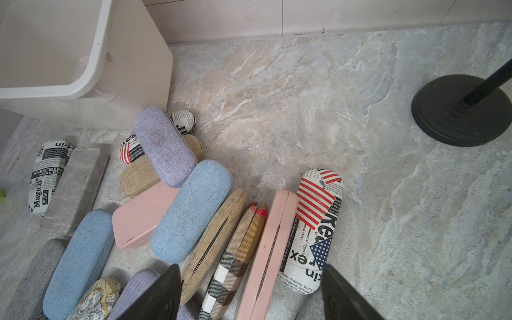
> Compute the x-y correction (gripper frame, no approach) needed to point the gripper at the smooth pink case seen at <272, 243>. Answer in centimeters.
Right by 2.8 centimeters, down by 7.6 centimeters.
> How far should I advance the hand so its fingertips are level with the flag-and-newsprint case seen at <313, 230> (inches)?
~4.5 inches.
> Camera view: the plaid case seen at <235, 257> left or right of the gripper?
Left.
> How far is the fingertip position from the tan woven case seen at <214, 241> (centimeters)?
~15.0 centimeters.
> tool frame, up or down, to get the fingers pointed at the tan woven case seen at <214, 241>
Down.
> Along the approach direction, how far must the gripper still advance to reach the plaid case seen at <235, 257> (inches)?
~3.6 inches.
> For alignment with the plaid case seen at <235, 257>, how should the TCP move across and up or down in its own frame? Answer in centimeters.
Left by 1.7 centimeters, down by 10.2 centimeters.
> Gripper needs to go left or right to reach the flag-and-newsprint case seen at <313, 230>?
Right.
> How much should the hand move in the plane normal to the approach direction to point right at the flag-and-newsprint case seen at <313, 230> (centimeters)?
Right by 8.4 centimeters, down by 8.3 centimeters.
